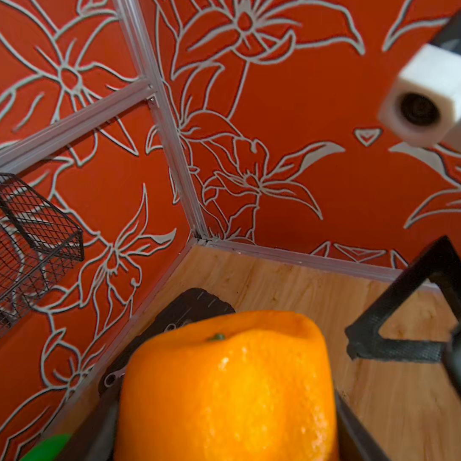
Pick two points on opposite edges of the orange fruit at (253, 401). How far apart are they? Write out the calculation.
Real size ≈ 5.6 cm
Edge pixels: (120, 401), (335, 401)
Size in pixels = 335 − 120 = 215 px
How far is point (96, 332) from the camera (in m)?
0.602
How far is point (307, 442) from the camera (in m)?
0.066
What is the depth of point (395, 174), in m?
0.525
